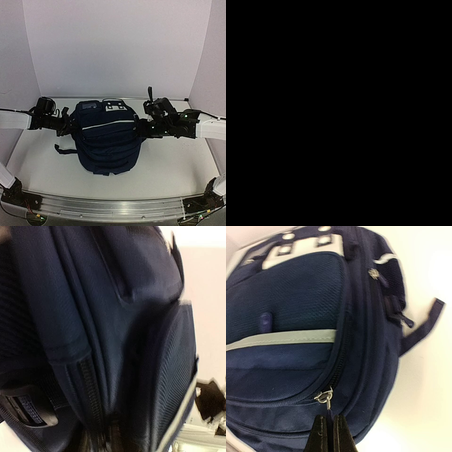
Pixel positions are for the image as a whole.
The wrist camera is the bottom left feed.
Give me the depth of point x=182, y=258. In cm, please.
70.3 cm
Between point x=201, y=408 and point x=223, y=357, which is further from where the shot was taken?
point x=223, y=357
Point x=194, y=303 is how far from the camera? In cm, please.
70.5 cm
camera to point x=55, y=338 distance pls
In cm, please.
7.5 cm
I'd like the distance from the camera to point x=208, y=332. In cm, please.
68.4 cm
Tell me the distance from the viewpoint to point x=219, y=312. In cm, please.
64.8 cm
